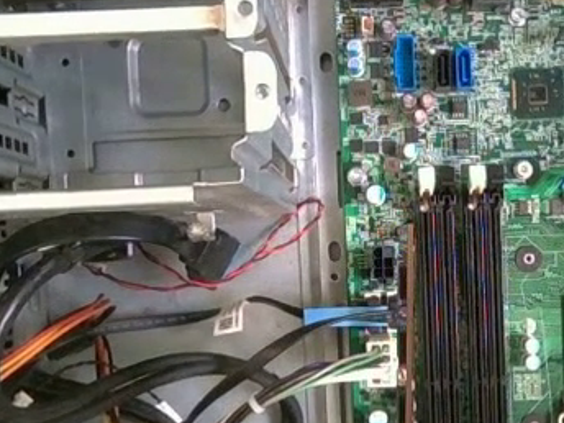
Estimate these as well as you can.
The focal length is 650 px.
What's the distance from my viewpoint to point (110,127)?
Answer:
About 31.2 cm.
What's the depth of point (505,213) in this frame?
Answer:
About 27.5 cm.
At what distance from the camera does point (241,99) appear?
Answer:
About 30.6 cm.
Seen from the camera, which is farther off, point (154,130) or point (28,35)?
Answer:
Point (154,130).
Give me the direct distance from point (241,99) to point (28,35).
Answer:
About 15.6 cm.
Let me know the depth of point (95,350).
Answer:
About 28.5 cm.
Depth estimate for point (310,89), please.
Answer:
About 29.5 cm.
